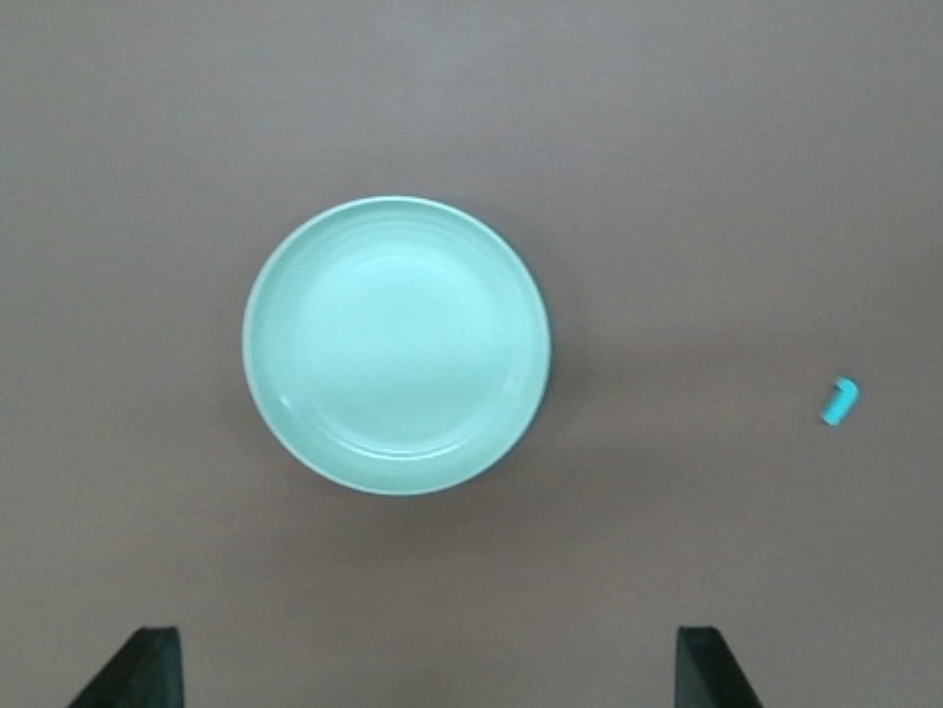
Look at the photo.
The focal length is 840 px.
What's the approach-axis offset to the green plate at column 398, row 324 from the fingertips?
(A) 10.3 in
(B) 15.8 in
B
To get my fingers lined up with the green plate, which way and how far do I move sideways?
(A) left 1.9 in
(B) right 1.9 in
A
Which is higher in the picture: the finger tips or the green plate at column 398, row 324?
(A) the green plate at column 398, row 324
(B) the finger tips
A
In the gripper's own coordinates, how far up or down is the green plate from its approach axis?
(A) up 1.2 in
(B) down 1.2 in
A
